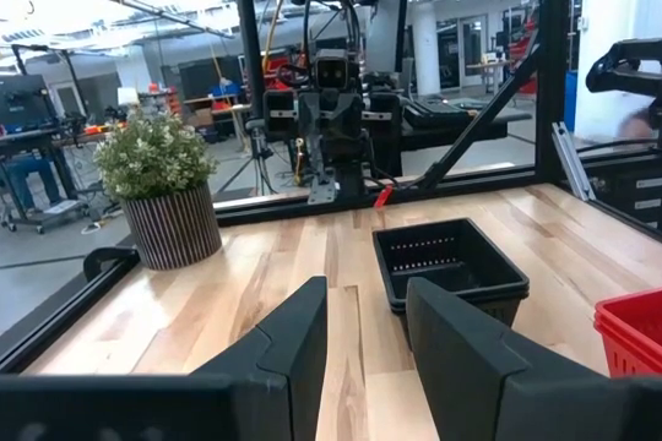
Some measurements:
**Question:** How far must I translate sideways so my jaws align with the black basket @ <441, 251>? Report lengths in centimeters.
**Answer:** About 11.3 centimeters right.

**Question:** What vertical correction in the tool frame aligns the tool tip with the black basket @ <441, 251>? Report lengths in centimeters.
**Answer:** It's 12.7 centimeters down in the gripper's frame.

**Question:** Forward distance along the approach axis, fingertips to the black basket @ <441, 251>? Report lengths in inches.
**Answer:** I'd say 12.4 inches.

